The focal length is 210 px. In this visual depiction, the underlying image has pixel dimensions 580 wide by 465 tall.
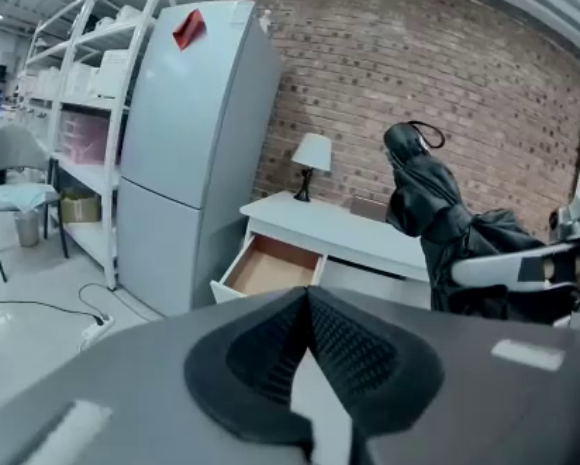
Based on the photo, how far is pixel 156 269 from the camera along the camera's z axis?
3.185ft

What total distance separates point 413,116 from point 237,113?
3.264 ft

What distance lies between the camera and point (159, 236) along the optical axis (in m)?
0.899

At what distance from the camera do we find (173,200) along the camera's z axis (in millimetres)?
823

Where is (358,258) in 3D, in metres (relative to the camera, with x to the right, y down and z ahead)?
(0.242, 0.099, 0.751)

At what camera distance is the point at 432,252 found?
182 millimetres

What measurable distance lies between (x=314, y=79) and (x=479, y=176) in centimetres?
121.3

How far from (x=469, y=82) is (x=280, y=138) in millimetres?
1277

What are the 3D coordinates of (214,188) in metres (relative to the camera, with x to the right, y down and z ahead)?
(-0.322, -0.180, 0.871)

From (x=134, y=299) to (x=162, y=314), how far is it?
0.216 metres

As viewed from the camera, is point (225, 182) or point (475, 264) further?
point (225, 182)

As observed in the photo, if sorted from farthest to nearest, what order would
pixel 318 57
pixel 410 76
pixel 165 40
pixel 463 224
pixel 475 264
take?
pixel 318 57 → pixel 410 76 → pixel 165 40 → pixel 463 224 → pixel 475 264

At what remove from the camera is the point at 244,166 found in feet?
3.541

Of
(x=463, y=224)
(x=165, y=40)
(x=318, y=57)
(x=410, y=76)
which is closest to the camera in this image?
(x=463, y=224)

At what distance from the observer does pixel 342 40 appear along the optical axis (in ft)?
3.109

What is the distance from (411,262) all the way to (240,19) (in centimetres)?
111.2

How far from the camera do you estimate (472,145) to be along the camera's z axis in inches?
37.57

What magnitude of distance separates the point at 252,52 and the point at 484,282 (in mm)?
1004

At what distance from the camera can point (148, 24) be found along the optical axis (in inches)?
23.84

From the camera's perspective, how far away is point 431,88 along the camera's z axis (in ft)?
2.995

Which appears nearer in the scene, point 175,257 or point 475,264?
point 475,264

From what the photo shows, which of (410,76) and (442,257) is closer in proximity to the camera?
(442,257)

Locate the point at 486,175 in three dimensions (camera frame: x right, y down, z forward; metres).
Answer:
(1.223, -0.295, 0.982)
